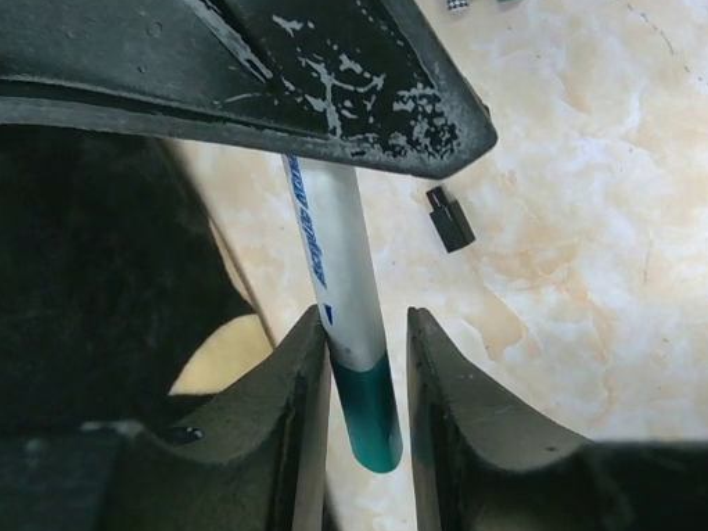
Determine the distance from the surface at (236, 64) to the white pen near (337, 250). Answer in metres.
0.040 m.
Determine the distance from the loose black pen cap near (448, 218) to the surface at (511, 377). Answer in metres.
0.094 m.
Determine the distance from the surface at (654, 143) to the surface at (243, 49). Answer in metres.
0.213 m.
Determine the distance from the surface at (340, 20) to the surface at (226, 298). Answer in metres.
0.323 m.
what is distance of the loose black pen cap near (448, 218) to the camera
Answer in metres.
0.297 m.
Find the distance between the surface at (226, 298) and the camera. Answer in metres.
0.393 m.
